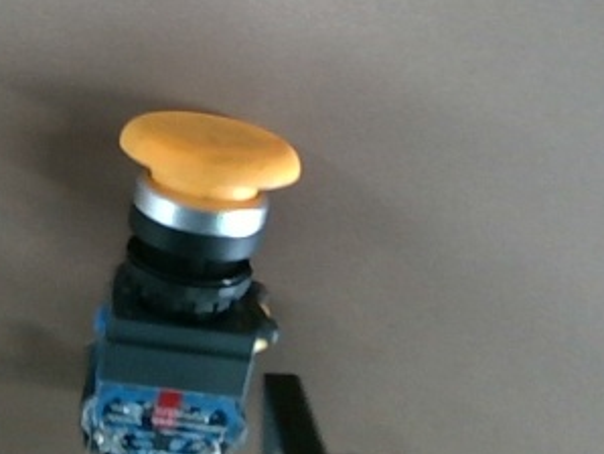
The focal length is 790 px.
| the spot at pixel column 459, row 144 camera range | 195mm |
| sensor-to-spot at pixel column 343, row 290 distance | 203mm |
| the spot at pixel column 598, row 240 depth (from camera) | 209mm |
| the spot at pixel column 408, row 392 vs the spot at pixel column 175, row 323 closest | The spot at pixel column 175, row 323 |
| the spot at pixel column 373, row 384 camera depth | 213mm |
